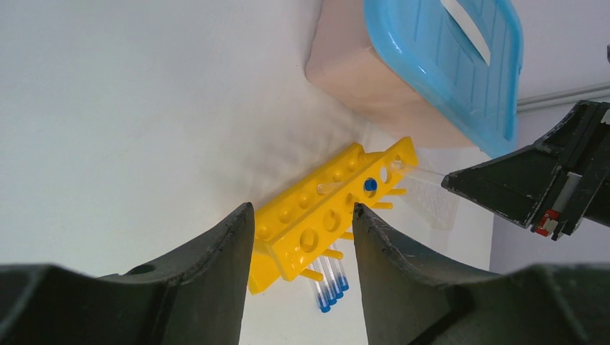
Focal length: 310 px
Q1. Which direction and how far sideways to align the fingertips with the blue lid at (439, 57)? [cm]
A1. 13.8 centimetres right

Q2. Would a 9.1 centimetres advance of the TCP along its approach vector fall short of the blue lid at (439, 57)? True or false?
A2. true

